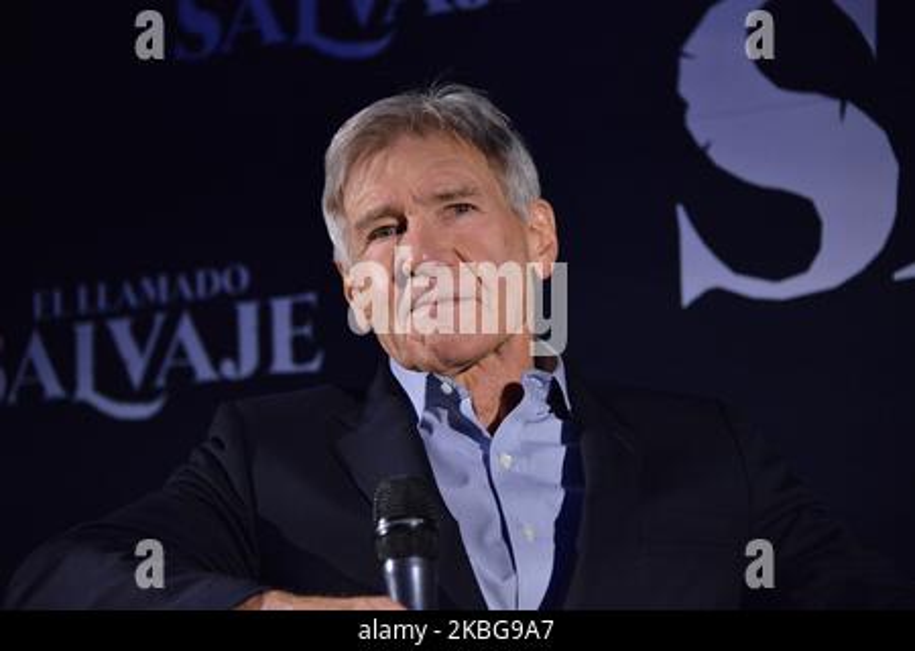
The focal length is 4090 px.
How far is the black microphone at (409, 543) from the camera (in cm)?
270.0
